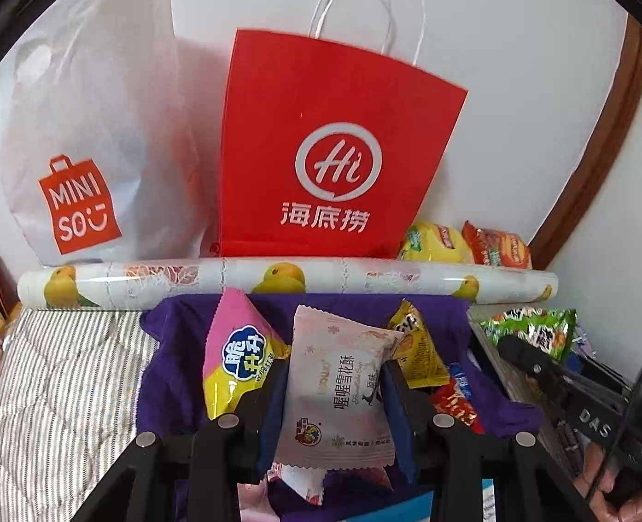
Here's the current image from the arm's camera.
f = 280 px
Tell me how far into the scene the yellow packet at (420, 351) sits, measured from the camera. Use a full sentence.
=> The camera is separated from the yellow packet at (420, 351) by 23.4 cm.
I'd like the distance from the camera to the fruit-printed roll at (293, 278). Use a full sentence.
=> Looking through the camera, the fruit-printed roll at (293, 278) is about 27.2 cm away.
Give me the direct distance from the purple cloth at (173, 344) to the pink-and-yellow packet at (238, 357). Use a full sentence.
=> The distance of the purple cloth at (173, 344) from the pink-and-yellow packet at (238, 357) is about 6.9 cm.
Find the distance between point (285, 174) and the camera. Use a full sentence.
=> Measured from the camera, point (285, 174) is 26.3 cm away.
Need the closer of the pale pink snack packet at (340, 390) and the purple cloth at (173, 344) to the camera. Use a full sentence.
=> The pale pink snack packet at (340, 390) and the purple cloth at (173, 344) differ in depth, and the closer of them is the pale pink snack packet.
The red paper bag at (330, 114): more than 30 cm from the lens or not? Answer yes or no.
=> No.
